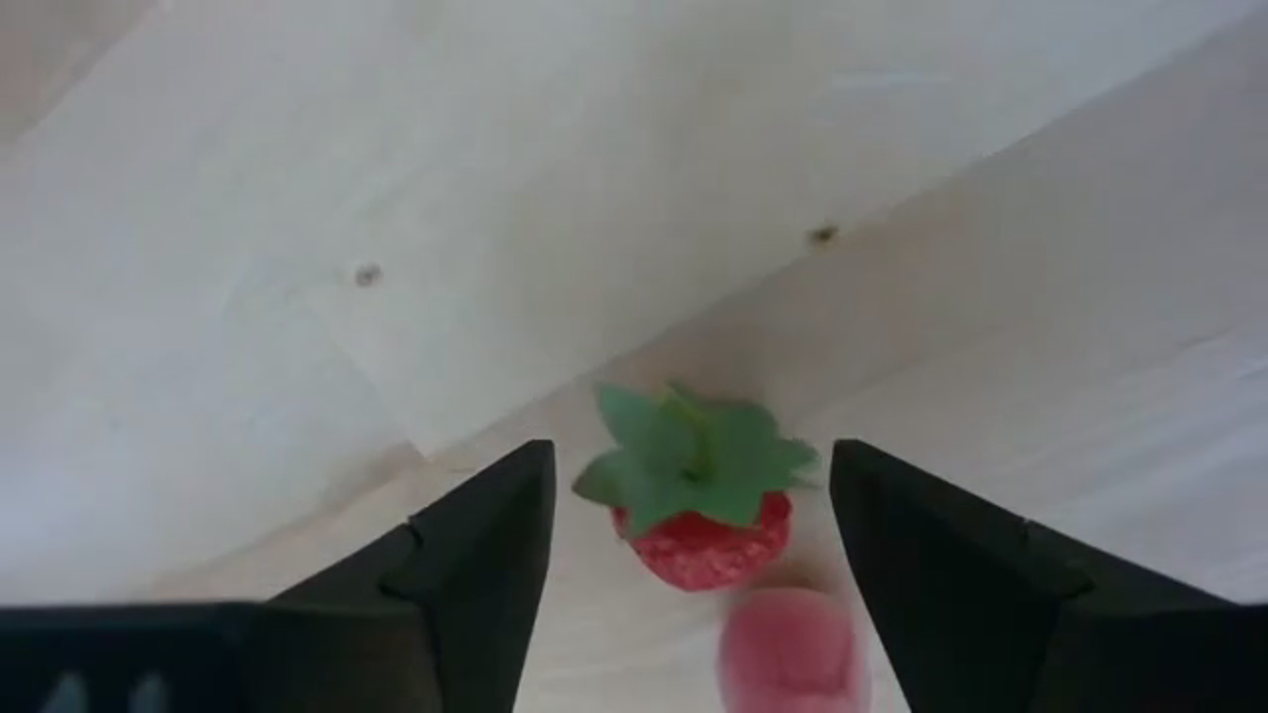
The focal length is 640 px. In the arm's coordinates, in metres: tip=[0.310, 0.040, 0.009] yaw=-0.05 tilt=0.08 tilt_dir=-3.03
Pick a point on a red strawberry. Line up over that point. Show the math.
Red strawberry: pixel (692, 508)
Spot straight below the gripper: (698, 436)
Gap right in the picture ≈ 0.000 m
Gap up in the picture ≈ -0.012 m
Picture right, in the arm's axes = (cos(yaw), sin(yaw)) = (cos(-0.05), sin(-0.05)) = (0.999, -0.050)
Picture up, in the arm's axes = (-sin(yaw), cos(yaw)) = (0.050, 0.999)
Move = gap right × picture right + gap up × picture up = 0.000 × (0.999, -0.050) + (-0.012) × (0.050, 0.999) = (-0.001, -0.012) m
New position = tip + move = (0.310, 0.040) + (-0.001, -0.012) = (0.309, 0.028) m
Length of the move = √((-0.001)² + (-0.012)²) = 0.012 m
Lined up before the move (within 0.02 m)? 0.012 < 0.02, so yes
